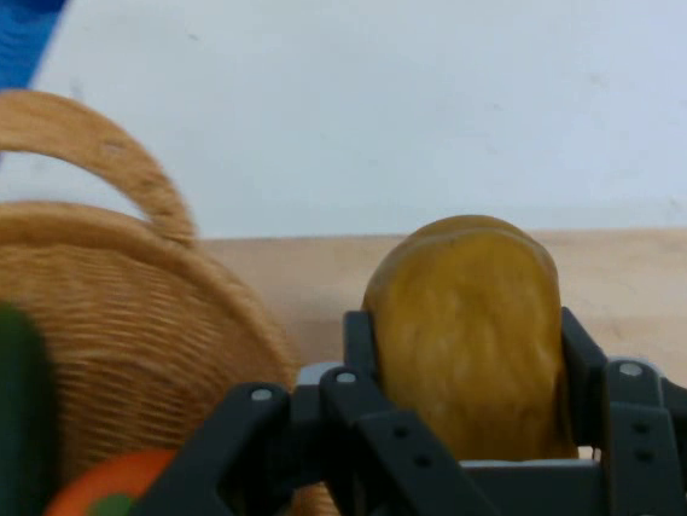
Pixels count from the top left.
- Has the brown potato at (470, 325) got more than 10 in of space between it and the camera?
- Nope.
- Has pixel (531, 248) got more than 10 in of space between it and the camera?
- Nope.
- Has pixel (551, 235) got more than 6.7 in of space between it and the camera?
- Yep.
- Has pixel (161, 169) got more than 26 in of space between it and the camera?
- Nope.
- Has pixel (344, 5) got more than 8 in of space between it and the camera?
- Yep.
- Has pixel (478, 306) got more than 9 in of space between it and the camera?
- Nope.
